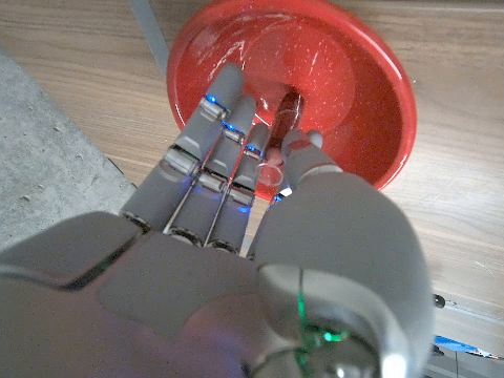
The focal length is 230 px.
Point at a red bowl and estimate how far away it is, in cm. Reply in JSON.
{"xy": [353, 72], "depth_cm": 16.2}
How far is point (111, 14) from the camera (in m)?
0.187
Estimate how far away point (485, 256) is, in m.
0.284
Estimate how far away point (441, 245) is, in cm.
29.6
